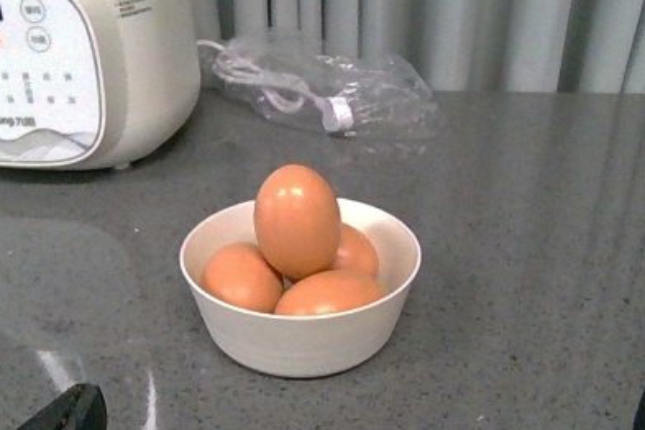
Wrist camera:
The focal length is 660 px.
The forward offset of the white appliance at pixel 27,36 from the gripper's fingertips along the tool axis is 37 cm.
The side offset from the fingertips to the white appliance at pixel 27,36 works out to 20 cm to the left.
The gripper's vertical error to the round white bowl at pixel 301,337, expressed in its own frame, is 10 cm down.
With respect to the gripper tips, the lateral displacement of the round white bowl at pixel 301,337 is 1 cm to the left.
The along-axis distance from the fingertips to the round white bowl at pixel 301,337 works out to 15 cm.
